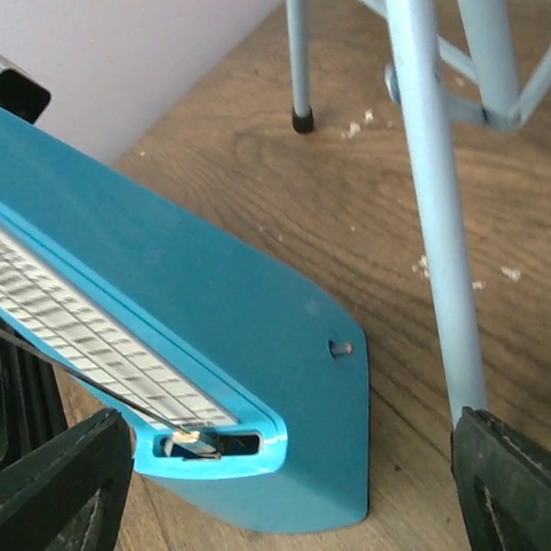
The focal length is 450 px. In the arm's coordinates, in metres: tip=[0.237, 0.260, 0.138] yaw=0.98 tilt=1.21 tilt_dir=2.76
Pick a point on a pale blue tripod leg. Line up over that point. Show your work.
Pale blue tripod leg: pixel (465, 355)
Going straight down, the gripper lands at: (445, 545)
Offset right in the picture ≈ 0.032 m
Offset up in the picture ≈ 0.046 m
Picture right, in the arm's axes = (cos(yaw), sin(yaw)) = (cos(0.98), sin(0.98)) = (0.557, 0.830)
Picture up, in the arm's axes = (-sin(yaw), cos(yaw)) = (-0.830, 0.557)
Move = offset right × picture right + offset up × picture up = 0.032 × (0.557, 0.830) + 0.046 × (-0.830, 0.557) = (-0.020, 0.052) m
Goal = tip + move = (0.237, 0.260) + (-0.020, 0.052) = (0.217, 0.312) m
Length of the move = √((-0.020)² + 0.052²) = 0.056 m
Lined up to begin with (within 0.02 m)? 0.056 ≥ 0.02, so no
